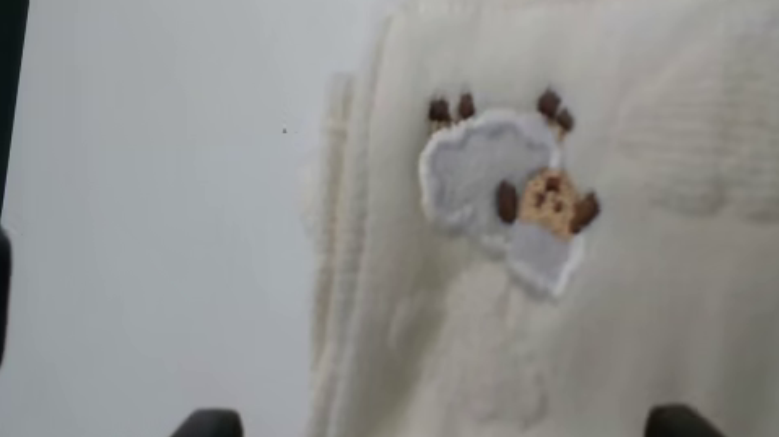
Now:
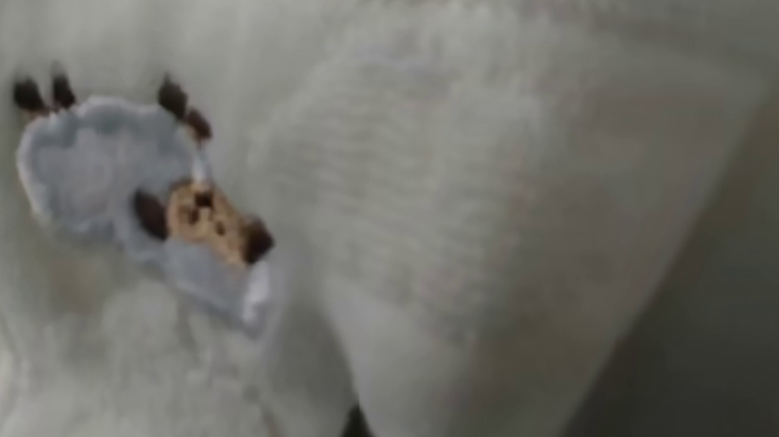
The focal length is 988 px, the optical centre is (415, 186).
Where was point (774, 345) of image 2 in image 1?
out of view
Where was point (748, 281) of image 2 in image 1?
out of view
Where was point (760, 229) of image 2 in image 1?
out of view
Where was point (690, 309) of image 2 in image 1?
out of view
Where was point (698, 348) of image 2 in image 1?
out of view
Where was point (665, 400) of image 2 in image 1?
out of view
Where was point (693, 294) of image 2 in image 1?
out of view
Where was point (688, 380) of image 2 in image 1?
out of view
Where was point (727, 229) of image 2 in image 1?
out of view
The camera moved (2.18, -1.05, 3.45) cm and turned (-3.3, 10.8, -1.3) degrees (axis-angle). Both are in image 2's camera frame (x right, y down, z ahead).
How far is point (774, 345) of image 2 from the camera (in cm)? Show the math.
In image 1: out of view, so can't triangulate
Estimated depth ≈ 9.3 cm
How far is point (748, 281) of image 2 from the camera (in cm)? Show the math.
In image 1: out of view, so can't triangulate
Estimated depth ≈ 9.4 cm
